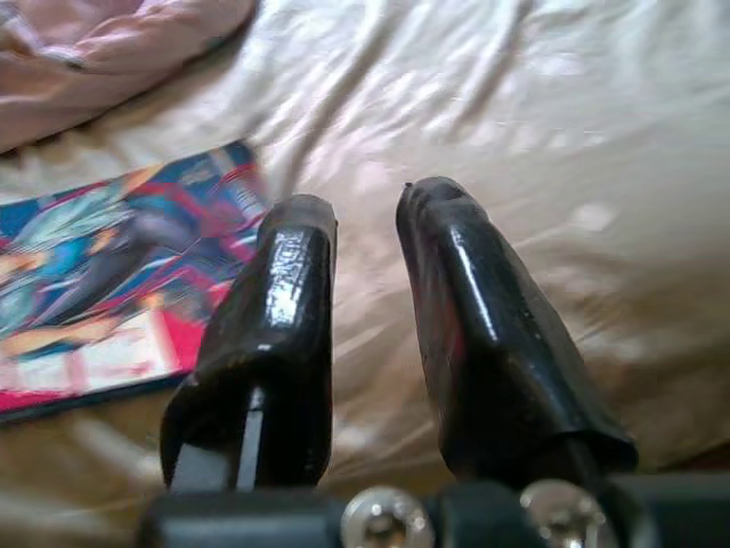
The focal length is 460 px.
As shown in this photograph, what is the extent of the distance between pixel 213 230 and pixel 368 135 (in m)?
0.130

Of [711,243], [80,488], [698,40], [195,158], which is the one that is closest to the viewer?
[80,488]

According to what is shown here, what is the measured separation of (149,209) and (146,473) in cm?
15.1

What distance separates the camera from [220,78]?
1.240 ft

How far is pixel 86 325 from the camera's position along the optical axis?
9.39 inches

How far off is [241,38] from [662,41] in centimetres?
34.8

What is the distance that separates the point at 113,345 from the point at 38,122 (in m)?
0.216

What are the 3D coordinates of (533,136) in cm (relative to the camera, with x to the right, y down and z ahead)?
(11.5, -8.8, 30.3)

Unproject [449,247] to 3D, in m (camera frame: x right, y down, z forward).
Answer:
(0.014, -0.003, 0.072)

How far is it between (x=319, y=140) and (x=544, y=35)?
211 millimetres

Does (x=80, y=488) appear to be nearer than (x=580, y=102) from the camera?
Yes

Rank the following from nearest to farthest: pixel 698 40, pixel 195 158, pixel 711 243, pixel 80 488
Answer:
pixel 80 488 → pixel 711 243 → pixel 195 158 → pixel 698 40

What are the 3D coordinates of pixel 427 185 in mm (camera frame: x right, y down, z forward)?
(16, -20, 108)

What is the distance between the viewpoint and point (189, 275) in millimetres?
249

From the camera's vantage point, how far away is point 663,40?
13.70 inches

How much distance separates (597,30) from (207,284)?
1.188 ft

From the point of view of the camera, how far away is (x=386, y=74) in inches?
14.32

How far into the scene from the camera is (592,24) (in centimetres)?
37.2

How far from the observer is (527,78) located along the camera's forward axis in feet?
1.118

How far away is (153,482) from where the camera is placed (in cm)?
21.1

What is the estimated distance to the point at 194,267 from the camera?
0.825 feet

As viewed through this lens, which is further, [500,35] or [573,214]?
[500,35]
